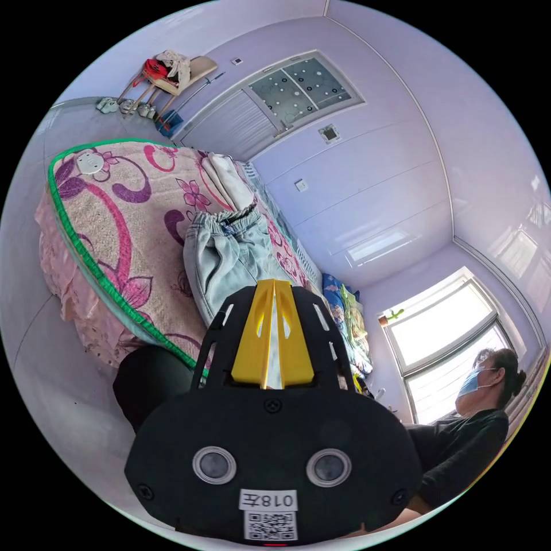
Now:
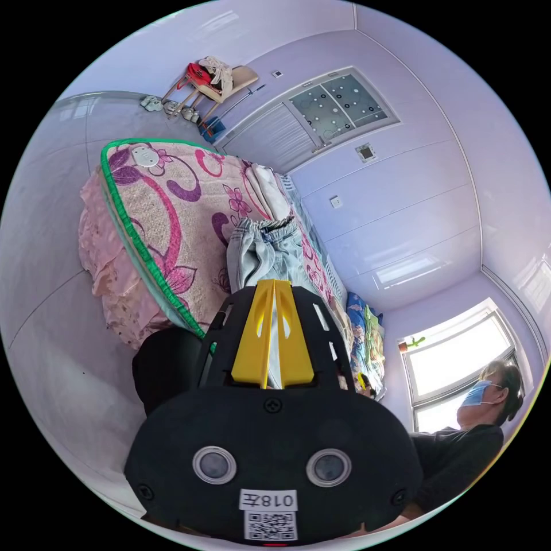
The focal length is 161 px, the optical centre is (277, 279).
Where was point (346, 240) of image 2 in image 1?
[315, 223]
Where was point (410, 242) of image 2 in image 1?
[379, 219]
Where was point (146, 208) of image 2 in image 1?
[92, 219]
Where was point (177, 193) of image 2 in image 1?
[123, 197]
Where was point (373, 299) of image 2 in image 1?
[348, 277]
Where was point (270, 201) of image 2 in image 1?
[230, 191]
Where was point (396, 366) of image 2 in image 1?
[379, 340]
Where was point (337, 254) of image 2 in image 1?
[307, 237]
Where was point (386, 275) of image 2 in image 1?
[358, 253]
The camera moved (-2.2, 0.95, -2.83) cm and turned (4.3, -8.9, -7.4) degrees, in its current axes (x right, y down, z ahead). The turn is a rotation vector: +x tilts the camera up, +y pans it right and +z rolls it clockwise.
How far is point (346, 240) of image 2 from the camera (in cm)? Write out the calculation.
In image 1: (315, 223)
Lens distortion: too large to triangulate
Estimated depth ≈ 176.3 cm
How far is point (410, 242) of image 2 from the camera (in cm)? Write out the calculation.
In image 1: (379, 219)
Lens distortion: too large to triangulate
Estimated depth ≈ 151.6 cm
